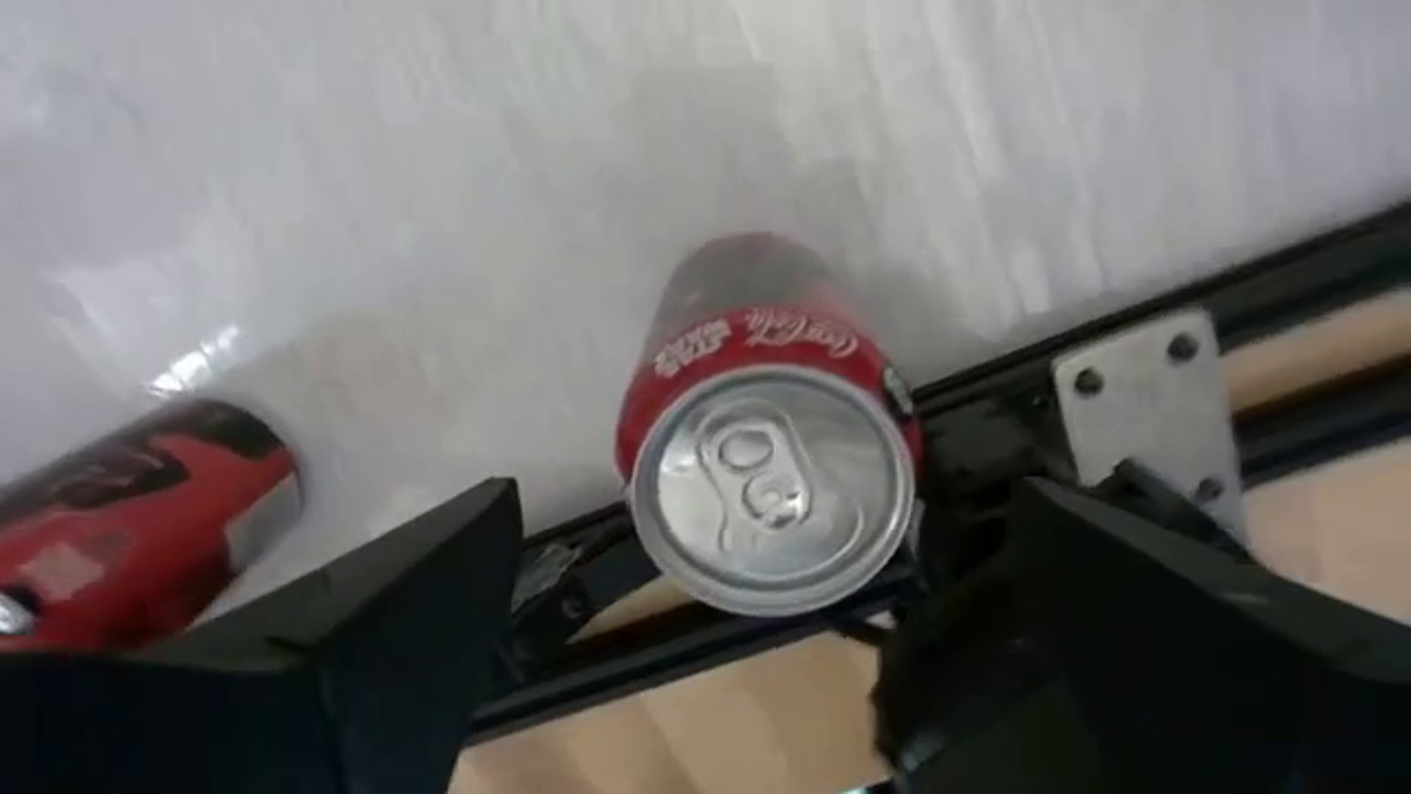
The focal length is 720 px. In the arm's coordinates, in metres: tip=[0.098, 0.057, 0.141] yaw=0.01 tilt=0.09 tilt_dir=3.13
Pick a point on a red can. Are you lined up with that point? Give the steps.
Red can: pixel (770, 459)
Spot straight below the gripper: (774, 442)
Offset right in the picture ≈ -0.001 m
Offset up in the picture ≈ -0.003 m
Picture right, in the arm's axes = (cos(yaw), sin(yaw)) = (cos(0.01), sin(0.01)) = (1.000, 0.010)
Picture up, in the arm's axes = (-sin(yaw), cos(yaw)) = (-0.010, 1.000)
Move = offset right · picture right + offset up · picture up = -0.001 · (1.000, 0.010) + (-0.003) · (-0.010, 1.000) = (-0.001, -0.003) m
Goal = tip + move = (0.098, 0.057) + (-0.001, -0.003) = (0.097, 0.054) m
Length of the move = √((-0.001)² + (-0.003)²) = 0.003 m
Lined up (within 0.02 m)? 0.003 < 0.02, so yes
